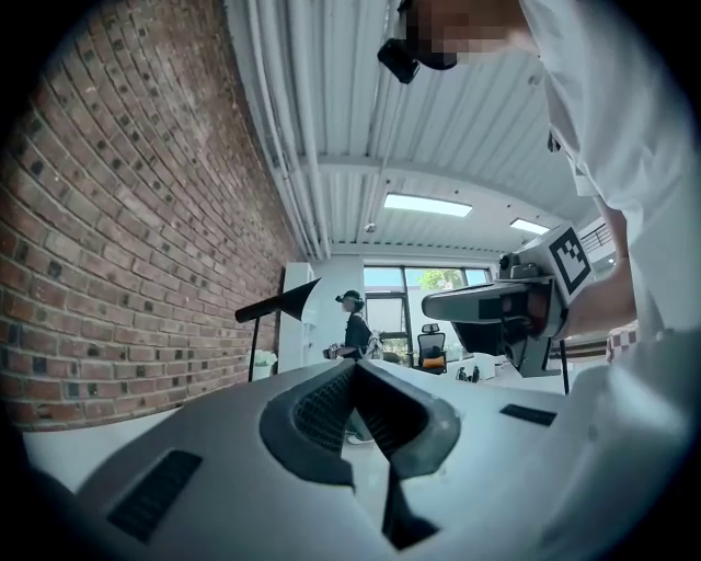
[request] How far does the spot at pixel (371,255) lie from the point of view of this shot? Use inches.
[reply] Maybe 134.9 in.
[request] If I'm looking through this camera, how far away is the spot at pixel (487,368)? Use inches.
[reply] Depth: 95.7 in.
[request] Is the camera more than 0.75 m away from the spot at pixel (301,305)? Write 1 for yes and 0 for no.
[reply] 0
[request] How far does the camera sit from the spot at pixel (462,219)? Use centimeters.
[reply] Approximately 260.5 cm.
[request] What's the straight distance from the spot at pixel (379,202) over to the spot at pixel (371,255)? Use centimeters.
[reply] It comes to 128.5 cm.
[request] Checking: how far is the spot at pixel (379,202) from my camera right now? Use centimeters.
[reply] Around 233.1 cm.
